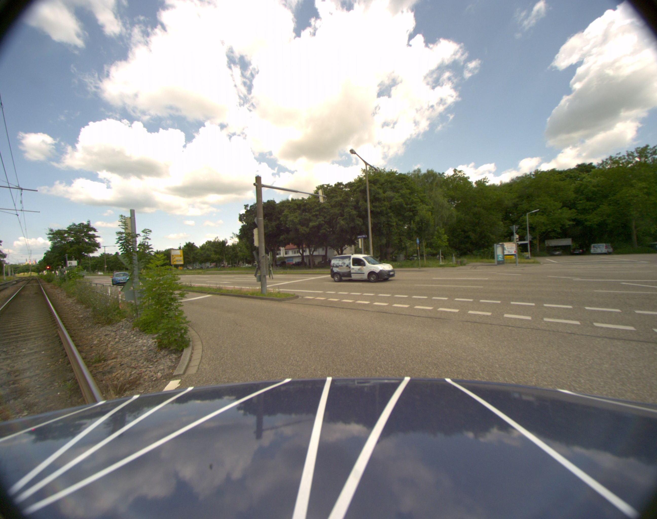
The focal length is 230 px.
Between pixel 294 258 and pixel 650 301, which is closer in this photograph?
pixel 650 301

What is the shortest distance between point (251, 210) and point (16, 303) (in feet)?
98.3

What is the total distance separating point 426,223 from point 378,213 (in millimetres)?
6283

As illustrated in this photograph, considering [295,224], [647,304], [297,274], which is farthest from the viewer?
[295,224]

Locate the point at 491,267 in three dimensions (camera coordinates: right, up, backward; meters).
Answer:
(16.74, -0.53, -23.85)

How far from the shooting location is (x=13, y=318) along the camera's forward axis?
10.1m

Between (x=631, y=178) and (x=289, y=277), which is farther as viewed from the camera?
(x=631, y=178)

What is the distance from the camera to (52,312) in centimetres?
994

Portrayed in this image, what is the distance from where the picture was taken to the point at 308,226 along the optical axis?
1587 inches

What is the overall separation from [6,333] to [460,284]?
679 inches

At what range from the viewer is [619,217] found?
38809 mm

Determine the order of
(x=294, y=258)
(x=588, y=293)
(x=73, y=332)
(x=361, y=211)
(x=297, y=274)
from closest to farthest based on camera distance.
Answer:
(x=73, y=332) < (x=588, y=293) < (x=297, y=274) < (x=361, y=211) < (x=294, y=258)

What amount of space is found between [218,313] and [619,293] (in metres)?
13.5

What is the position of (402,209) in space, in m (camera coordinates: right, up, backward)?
(10.46, 7.59, -33.18)

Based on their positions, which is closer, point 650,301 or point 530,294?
point 650,301

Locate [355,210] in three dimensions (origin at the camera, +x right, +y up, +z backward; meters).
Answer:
(3.55, 7.08, -31.56)

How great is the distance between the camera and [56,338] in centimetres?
643

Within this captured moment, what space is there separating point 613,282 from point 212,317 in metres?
15.7

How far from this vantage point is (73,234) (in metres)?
49.1

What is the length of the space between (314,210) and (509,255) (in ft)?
95.5

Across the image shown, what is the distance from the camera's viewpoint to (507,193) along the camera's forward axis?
147 ft

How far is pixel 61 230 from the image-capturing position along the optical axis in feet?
162

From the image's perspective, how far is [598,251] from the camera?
41.2 m
